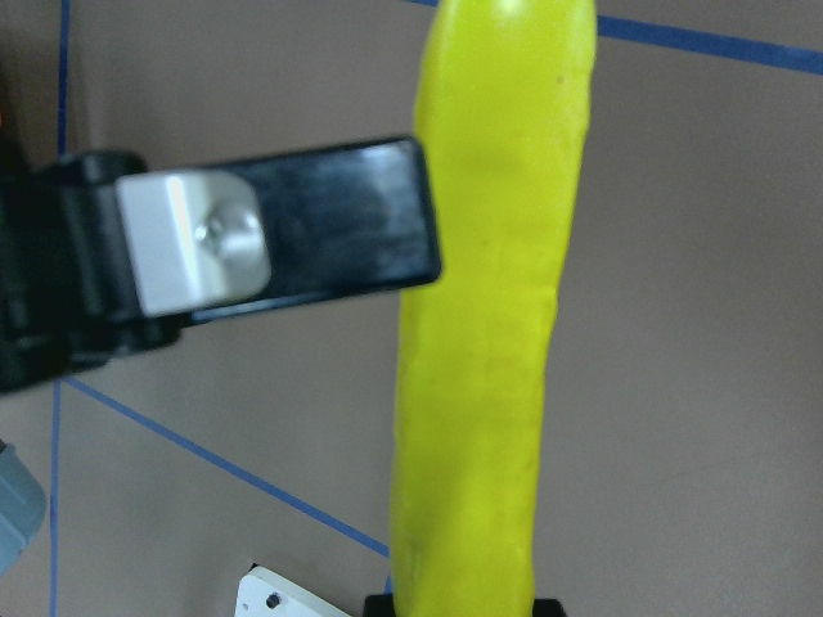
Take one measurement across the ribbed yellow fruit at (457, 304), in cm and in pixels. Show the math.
True size: about 3.1 cm
Opposite edges: (402, 299), (554, 314)
Apparent size = sqrt((554 - 402)^2 + (314 - 299)^2) = 153 px
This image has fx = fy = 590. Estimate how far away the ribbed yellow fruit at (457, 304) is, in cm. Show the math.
Depth = focal length * true size / apparent size = 590 * 3.1 / 153 = 12.0 cm
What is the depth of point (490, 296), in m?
0.117
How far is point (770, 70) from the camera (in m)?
0.295
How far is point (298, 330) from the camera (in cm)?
45.6
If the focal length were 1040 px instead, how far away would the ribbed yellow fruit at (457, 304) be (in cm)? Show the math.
Depth = focal length * true size / apparent size = 1040 * 3.1 / 153 = 21.1 cm
